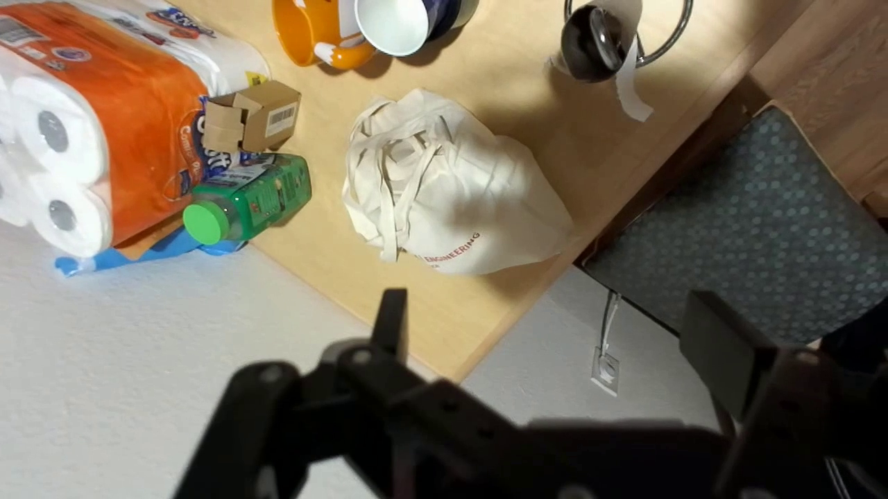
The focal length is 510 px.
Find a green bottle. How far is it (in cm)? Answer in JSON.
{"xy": [257, 193], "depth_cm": 70.1}
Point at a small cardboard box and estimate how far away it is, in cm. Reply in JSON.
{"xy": [251, 115], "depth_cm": 67.1}
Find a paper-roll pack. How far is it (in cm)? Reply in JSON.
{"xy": [106, 84], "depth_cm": 53.8}
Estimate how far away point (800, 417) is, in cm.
8.8
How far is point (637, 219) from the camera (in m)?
1.013
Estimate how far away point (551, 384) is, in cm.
109.5
